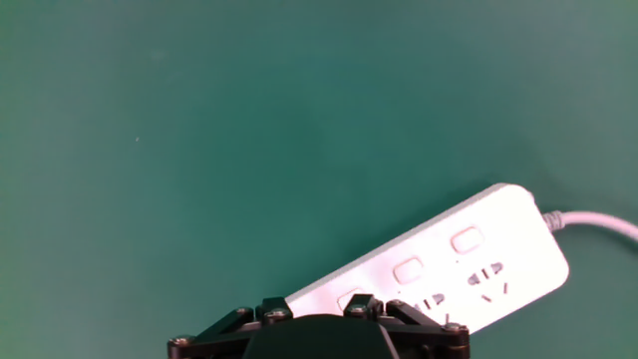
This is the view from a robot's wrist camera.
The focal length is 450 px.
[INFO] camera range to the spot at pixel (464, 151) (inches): 13.0
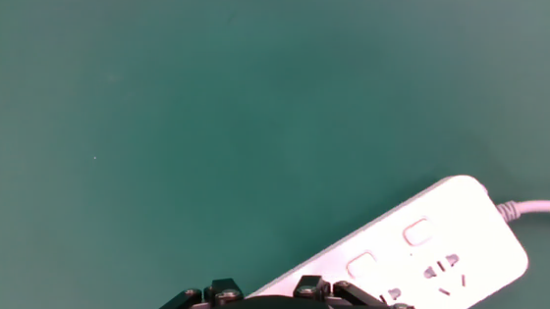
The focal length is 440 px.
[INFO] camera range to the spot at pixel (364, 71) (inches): 12.8
